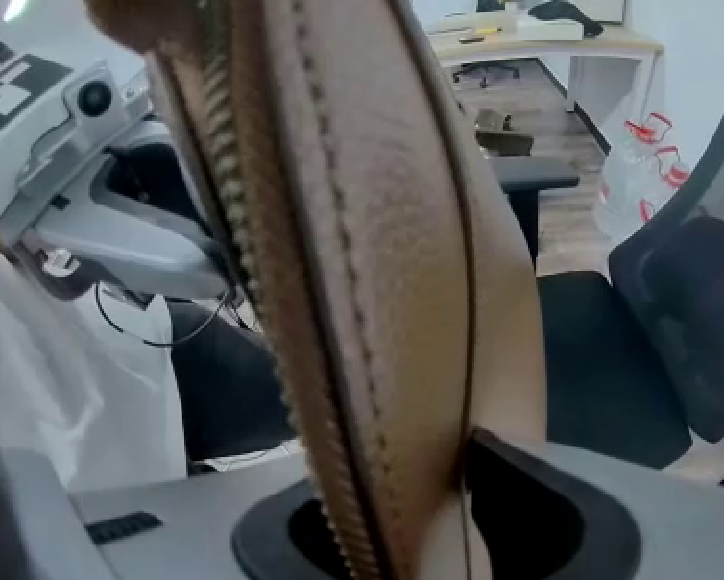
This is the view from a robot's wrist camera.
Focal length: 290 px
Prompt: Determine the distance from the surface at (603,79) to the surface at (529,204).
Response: 1.589 meters.

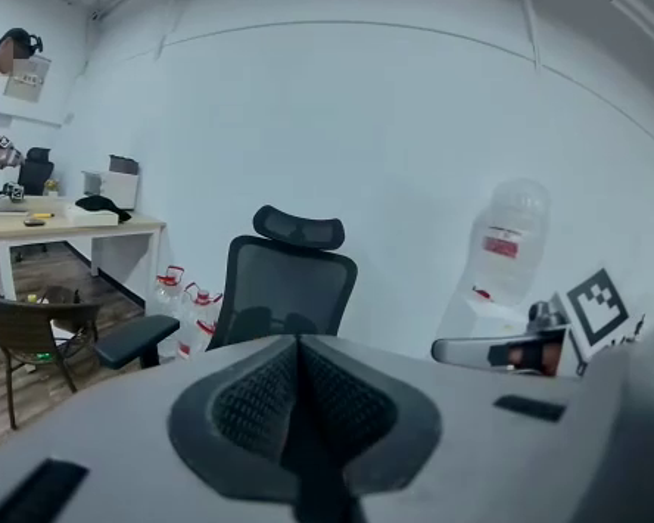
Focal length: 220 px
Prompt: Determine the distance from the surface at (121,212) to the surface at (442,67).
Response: 1.896 meters.

